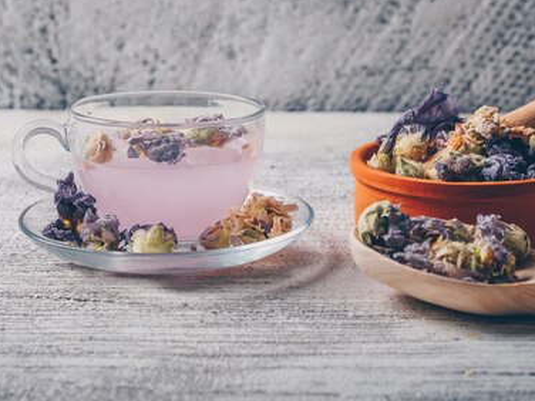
- the glass teacup z distance from camera: 69.9 cm.
- camera depth of the orange ceramic bowl: 68.7 cm.
- the glass saucer depth value: 66.2 cm.
- pixel 376,305 distance from lens: 65.6 cm.
